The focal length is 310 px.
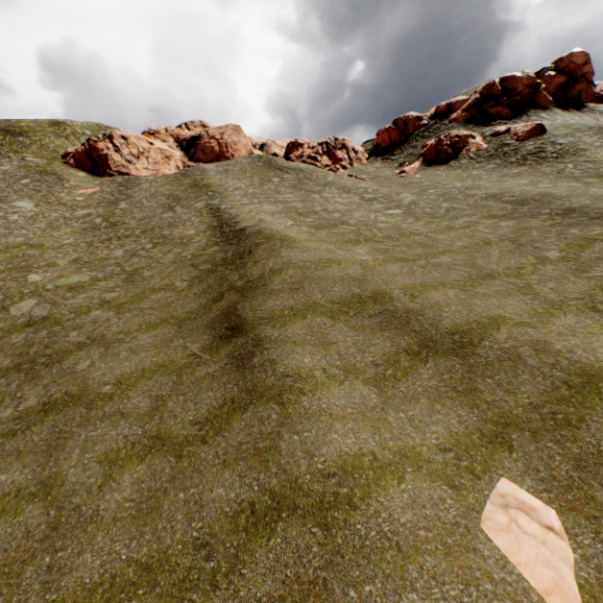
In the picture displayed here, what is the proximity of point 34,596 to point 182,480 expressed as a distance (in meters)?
3.27

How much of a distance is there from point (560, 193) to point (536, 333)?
17076mm

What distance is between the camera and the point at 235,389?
9723mm

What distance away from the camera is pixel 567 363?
9.10 metres

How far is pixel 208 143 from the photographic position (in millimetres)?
43687

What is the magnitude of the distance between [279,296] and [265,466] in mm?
7156

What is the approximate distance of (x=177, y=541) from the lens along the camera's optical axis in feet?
21.7

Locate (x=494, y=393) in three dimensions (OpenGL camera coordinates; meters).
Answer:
(5.61, -2.66, -8.88)

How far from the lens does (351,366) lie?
10.3 meters

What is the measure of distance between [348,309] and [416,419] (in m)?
5.16

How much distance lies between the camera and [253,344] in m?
10.9

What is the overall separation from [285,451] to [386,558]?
2963 millimetres

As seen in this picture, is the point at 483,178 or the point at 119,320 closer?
the point at 119,320

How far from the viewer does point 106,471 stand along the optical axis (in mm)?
8351

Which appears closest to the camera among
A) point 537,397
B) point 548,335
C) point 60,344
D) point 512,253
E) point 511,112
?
point 537,397

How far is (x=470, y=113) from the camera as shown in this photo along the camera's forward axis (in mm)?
39907

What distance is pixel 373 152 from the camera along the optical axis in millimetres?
50845

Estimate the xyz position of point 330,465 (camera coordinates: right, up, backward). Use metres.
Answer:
(0.68, -3.81, -7.15)

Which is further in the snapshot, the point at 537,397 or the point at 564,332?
the point at 564,332

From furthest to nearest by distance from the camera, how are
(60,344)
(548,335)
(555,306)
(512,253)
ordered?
1. (512,253)
2. (60,344)
3. (555,306)
4. (548,335)

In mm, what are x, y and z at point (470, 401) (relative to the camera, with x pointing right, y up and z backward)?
(4867, -2902, -8843)

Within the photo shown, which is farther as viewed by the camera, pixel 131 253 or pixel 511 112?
pixel 511 112

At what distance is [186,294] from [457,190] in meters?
24.5
